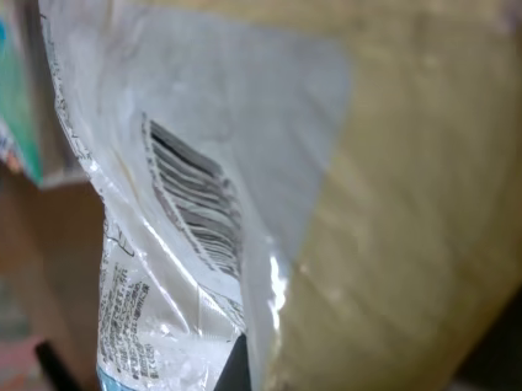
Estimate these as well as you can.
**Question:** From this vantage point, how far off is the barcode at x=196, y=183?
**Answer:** about 8.5 cm

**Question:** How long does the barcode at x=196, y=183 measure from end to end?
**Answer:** about 3.3 cm

